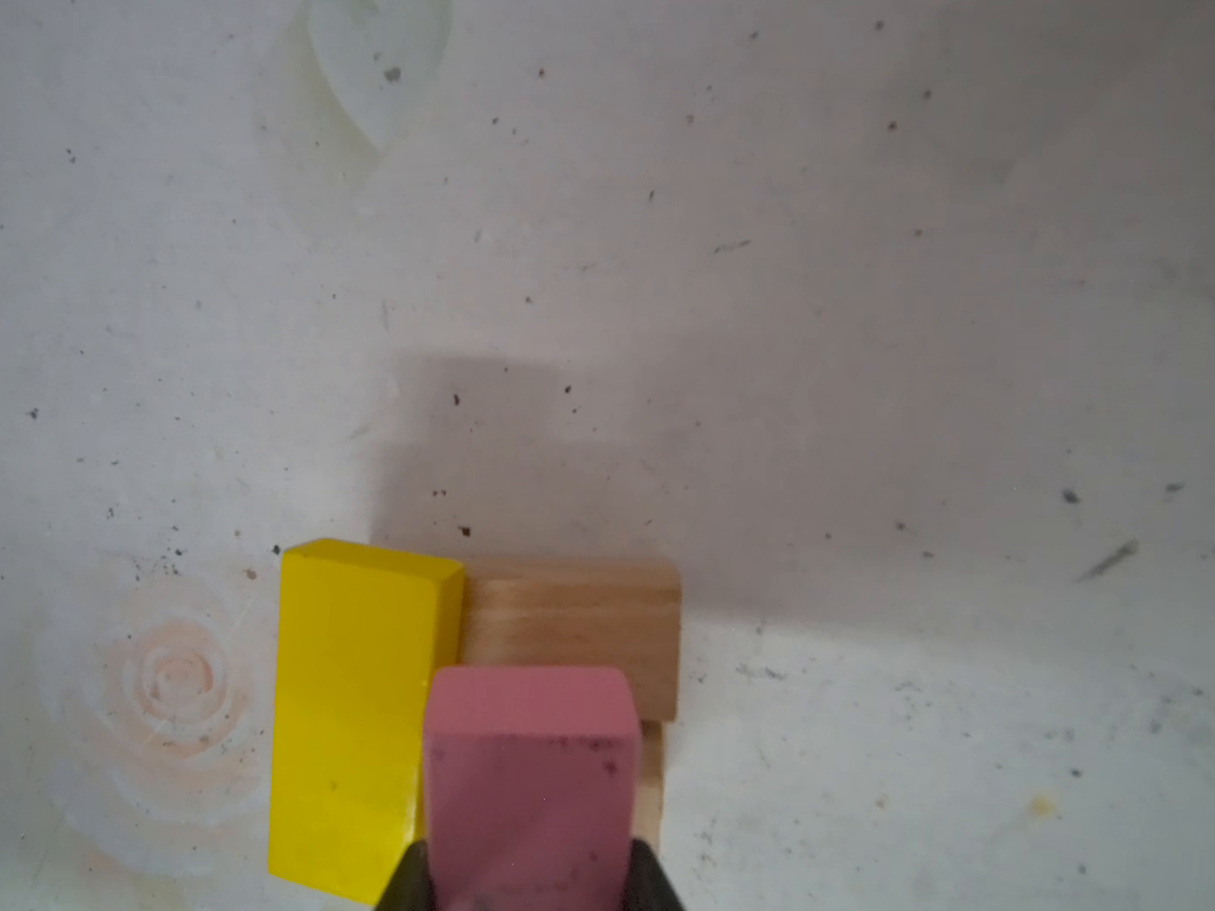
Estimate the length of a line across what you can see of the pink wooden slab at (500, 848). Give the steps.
Actual size ≈ 2.7 cm
Endpoints: (429, 848), (629, 848)
Size in pixels = 629 − 429 = 200 px
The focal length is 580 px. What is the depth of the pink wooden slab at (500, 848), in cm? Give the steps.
Distance from the camera = focal length × actual size / size in pixels = 580 × 2.7 / 200 = 7.8 cm
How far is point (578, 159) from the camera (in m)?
0.123
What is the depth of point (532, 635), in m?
0.110
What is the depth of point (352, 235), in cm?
13.5
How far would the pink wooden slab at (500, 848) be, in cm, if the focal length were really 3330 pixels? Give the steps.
Distance from the camera = focal length × actual size / size in pixels = 3330 × 2.7 / 200 = 45.0 cm
